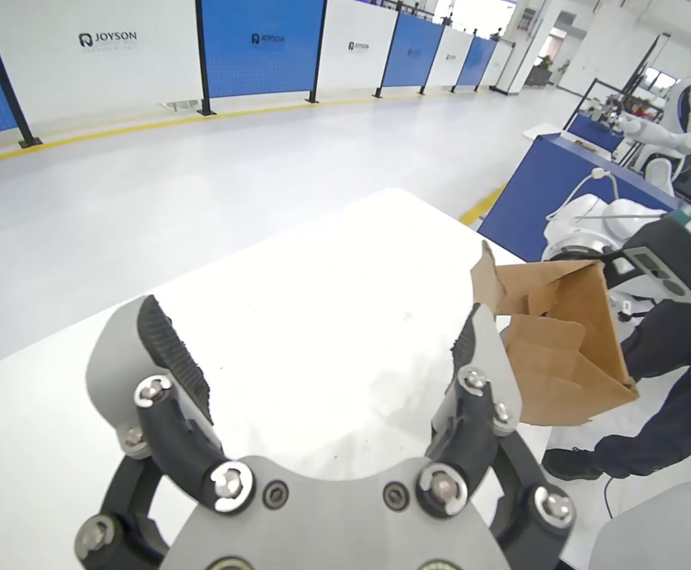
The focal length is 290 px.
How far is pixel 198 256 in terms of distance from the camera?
1.387 m

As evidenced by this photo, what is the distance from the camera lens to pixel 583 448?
1118 mm

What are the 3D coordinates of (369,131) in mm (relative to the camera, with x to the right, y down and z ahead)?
(264, -1678, 3143)

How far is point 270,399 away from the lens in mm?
363

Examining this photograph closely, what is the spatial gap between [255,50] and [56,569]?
3464mm

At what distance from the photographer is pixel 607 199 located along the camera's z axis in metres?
1.121

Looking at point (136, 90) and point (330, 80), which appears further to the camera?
point (330, 80)

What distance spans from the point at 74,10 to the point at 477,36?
579.1 cm

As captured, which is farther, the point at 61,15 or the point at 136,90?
the point at 136,90

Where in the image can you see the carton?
(563, 347)

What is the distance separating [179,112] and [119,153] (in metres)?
0.910

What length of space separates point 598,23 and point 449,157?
532.0cm

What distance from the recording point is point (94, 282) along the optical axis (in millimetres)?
1142

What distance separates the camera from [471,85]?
5.656m

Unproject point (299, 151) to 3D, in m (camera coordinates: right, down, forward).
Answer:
(-0.390, -1.145, 2.445)

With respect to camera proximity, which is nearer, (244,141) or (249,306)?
(249,306)

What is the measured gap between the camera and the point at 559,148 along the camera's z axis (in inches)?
46.17

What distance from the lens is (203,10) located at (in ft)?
6.843
